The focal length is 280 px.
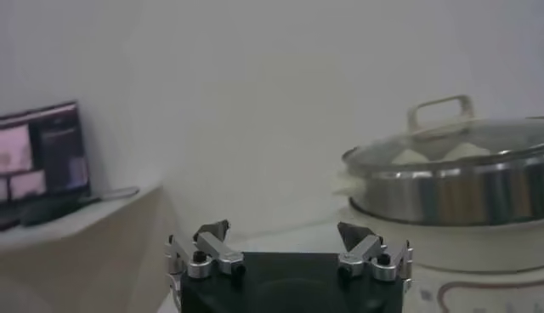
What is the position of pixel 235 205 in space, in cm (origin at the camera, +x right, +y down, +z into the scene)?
(-10.7, 13.2, 77.9)

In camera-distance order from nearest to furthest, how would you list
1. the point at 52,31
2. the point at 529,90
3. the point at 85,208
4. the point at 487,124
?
1. the point at 487,124
2. the point at 85,208
3. the point at 529,90
4. the point at 52,31

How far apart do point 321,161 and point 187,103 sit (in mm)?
397

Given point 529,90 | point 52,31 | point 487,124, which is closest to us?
point 487,124

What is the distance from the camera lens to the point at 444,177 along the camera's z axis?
0.293 meters

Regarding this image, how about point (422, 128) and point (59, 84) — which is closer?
point (422, 128)

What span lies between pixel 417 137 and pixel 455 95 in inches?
10.18

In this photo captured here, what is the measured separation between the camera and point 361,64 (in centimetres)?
71.2

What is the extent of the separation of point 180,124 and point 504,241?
71.5 centimetres

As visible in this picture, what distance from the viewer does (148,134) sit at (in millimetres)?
781

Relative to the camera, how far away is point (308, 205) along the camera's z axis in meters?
0.761

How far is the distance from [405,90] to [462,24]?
196mm

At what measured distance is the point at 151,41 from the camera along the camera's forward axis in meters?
0.759

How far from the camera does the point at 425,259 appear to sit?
333 millimetres

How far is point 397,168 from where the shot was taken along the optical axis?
0.323 m

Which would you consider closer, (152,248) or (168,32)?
(168,32)

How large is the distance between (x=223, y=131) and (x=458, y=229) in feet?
1.942

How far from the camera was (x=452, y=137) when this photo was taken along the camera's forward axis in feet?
1.634

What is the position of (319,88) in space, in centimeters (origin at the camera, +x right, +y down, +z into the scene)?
(11.9, -18.1, 72.9)

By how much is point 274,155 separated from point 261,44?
0.960 feet

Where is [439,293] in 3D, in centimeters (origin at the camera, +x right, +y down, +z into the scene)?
(19.5, 15.9, 32.5)

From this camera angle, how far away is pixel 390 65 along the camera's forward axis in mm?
705

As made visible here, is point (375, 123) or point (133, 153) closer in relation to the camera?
point (375, 123)
